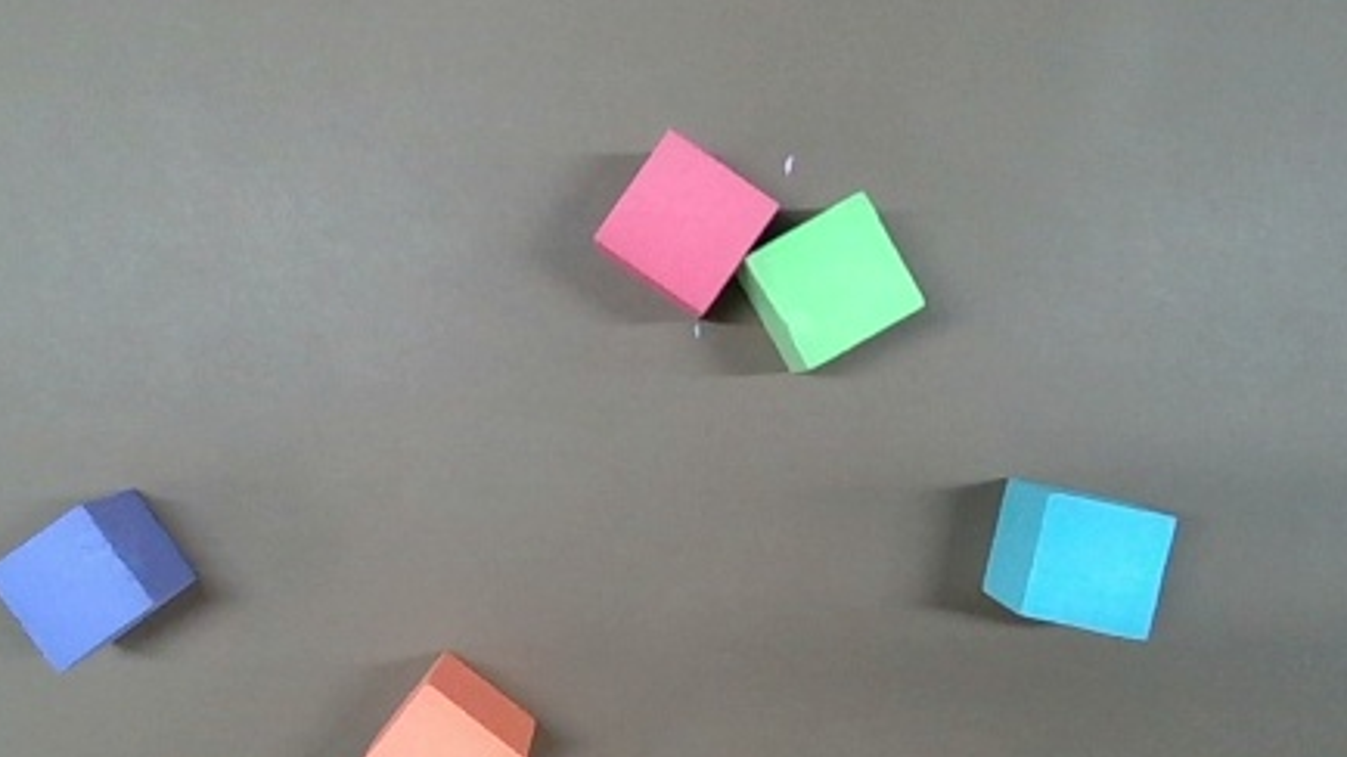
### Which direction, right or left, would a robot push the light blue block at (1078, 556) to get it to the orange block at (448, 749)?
left

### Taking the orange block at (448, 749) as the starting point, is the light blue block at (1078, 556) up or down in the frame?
up

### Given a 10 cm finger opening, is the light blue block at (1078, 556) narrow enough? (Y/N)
Y.

